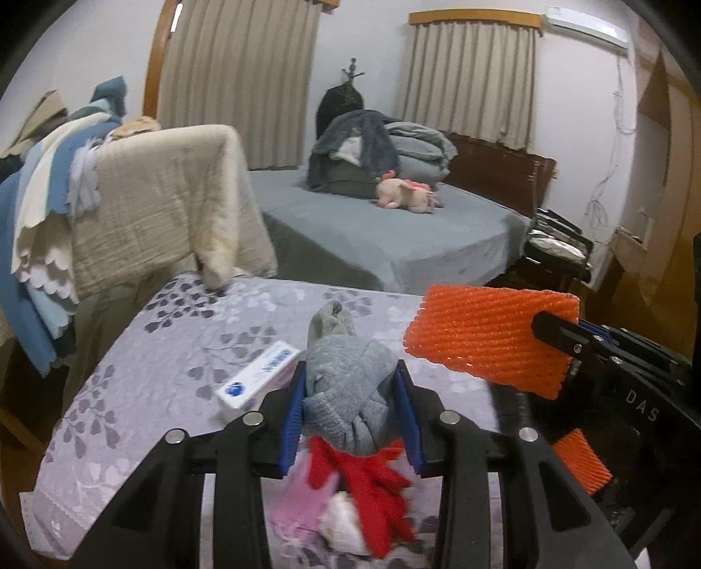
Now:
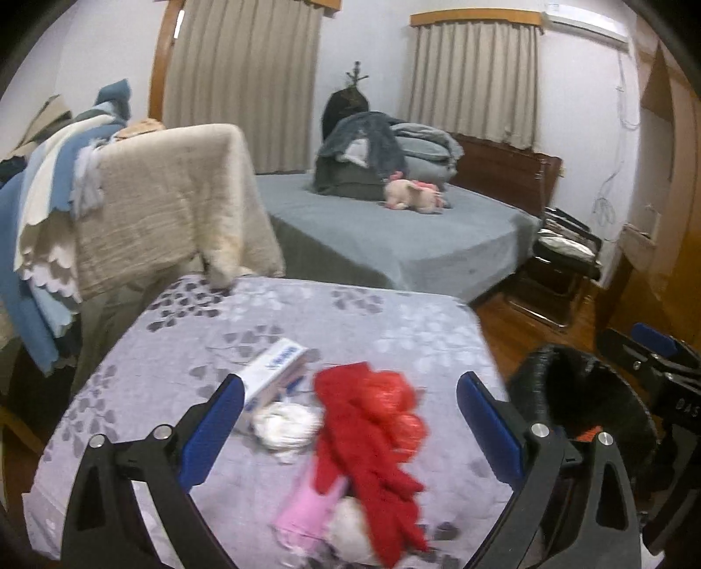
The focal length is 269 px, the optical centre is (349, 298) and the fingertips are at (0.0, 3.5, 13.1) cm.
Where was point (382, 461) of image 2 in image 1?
[372, 459]
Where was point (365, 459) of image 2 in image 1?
[356, 457]
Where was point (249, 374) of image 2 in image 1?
[247, 376]
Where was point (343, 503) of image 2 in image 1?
[336, 497]
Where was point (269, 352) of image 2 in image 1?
[264, 354]
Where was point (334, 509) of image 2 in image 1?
[328, 503]
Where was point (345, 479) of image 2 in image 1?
[338, 474]
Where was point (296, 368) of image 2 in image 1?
[290, 370]
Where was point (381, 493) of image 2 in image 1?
[371, 488]
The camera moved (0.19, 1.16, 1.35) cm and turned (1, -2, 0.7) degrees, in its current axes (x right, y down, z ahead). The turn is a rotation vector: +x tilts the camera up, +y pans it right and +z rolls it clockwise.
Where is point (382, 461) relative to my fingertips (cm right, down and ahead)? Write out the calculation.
In image 1: (372, 459)
Lens distortion: too large to triangulate
Depth by eye ≈ 18.8 cm
Right of the camera ≈ 2.6 cm
Down from the camera ≈ 13.3 cm
From the fingertips = (right, down, depth) - fingertips = (2.6, 13.3, 18.8) - (0.0, 3.5, 13.1) = (2.6, 9.8, 5.7) cm
Between the fingers? no
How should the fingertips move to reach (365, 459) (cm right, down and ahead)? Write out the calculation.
In image 1: (356, 457)
Lens distortion: too large to triangulate
Depth by eye ≈ 19.1 cm
Right of the camera ≈ 1.2 cm
Down from the camera ≈ 13.2 cm
From the fingertips = (right, down, depth) - fingertips = (1.2, 13.2, 19.1) - (0.0, 3.5, 13.1) = (1.2, 9.7, 6.0) cm
Between the fingers? no
